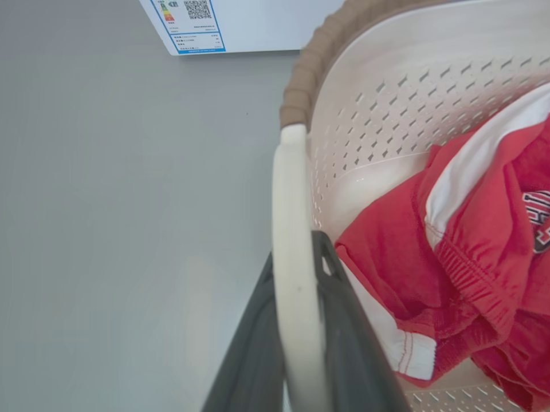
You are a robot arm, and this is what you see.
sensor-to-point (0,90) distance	33.7 centimeters
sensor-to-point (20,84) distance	32.8 centimeters
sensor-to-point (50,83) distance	31.4 centimeters
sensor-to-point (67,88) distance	30.4 centimeters
